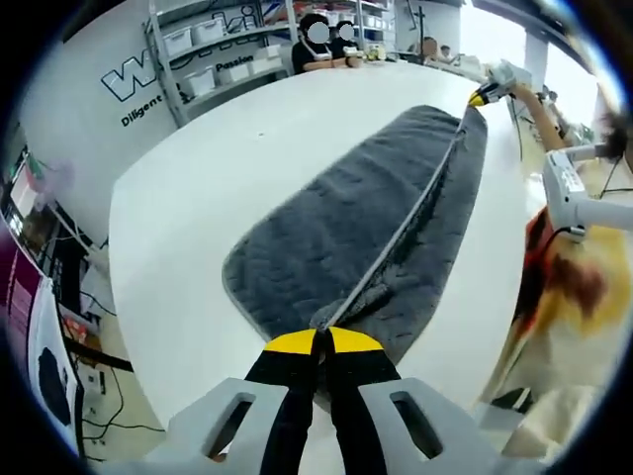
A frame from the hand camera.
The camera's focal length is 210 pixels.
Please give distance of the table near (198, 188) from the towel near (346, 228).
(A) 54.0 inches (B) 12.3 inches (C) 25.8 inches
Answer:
B
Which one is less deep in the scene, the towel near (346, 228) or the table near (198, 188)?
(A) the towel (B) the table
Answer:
A
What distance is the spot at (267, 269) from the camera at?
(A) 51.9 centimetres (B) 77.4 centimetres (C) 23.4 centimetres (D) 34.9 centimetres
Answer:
C
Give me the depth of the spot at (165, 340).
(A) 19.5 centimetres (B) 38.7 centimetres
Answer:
A
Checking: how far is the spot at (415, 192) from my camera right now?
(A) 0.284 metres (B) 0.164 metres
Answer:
A
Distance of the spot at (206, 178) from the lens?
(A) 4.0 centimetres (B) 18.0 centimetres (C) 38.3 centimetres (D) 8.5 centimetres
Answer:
C
